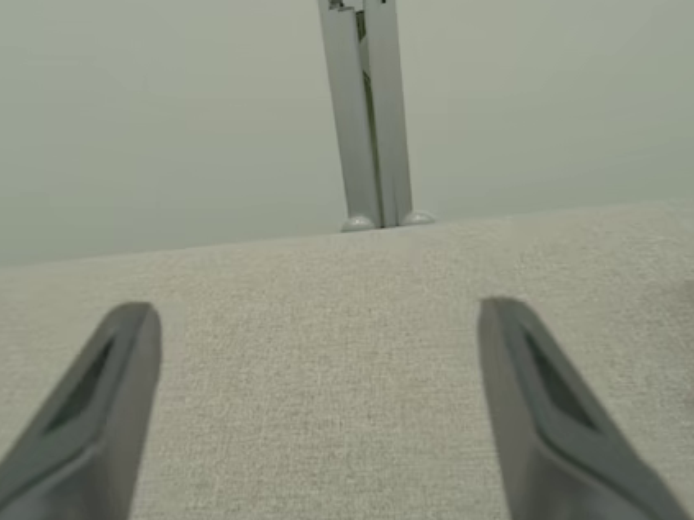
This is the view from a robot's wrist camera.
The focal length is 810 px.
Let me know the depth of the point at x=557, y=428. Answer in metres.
I'd say 0.087 metres.
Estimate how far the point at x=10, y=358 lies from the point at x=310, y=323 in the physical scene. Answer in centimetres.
That's roughly 16.7 centimetres.
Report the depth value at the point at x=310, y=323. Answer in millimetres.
About 425 millimetres.
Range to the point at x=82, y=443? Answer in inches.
It's about 3.3 inches away.
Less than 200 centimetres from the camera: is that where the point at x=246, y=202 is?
Yes.
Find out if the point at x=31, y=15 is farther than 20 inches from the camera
Yes.
